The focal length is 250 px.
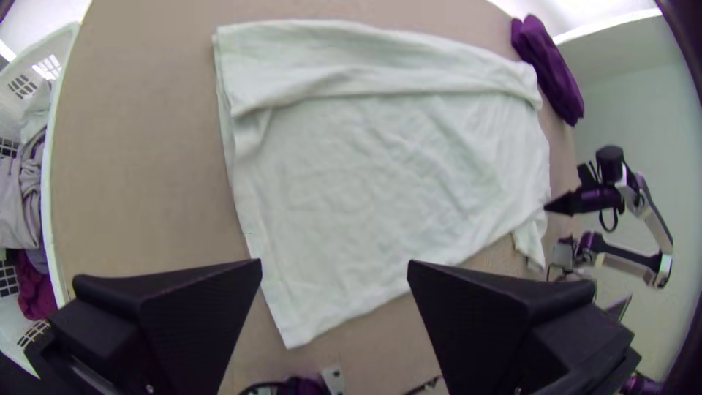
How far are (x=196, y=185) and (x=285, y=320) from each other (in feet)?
0.53

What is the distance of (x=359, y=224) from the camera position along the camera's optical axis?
26.7 centimetres

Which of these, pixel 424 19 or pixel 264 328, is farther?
pixel 424 19

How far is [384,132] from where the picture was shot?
0.912 ft

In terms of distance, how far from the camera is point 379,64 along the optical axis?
27.9 cm

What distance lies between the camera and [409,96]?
11.53 inches

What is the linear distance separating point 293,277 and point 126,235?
0.592 feet

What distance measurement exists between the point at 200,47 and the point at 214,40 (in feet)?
0.08

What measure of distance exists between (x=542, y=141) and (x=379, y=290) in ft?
1.74

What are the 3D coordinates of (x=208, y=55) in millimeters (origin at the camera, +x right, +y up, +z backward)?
(-135, 158, -214)

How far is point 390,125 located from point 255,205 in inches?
6.94

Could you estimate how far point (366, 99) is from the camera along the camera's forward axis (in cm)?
27.4

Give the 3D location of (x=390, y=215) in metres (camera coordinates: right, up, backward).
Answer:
(0.065, -0.015, -0.280)

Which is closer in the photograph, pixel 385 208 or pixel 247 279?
pixel 247 279

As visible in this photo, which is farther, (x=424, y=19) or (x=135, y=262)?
(x=424, y=19)

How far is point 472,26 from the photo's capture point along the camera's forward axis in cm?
36.0

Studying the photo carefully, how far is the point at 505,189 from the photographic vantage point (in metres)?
0.36

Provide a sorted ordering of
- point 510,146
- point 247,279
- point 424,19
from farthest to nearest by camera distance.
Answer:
1. point 510,146
2. point 424,19
3. point 247,279

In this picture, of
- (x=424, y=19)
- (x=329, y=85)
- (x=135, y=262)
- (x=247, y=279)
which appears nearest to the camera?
(x=247, y=279)

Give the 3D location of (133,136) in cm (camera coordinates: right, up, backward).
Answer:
(-20.2, 6.7, -19.0)

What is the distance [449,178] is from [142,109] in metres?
0.38

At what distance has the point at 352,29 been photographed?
0.792 feet

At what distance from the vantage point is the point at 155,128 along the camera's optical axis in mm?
198
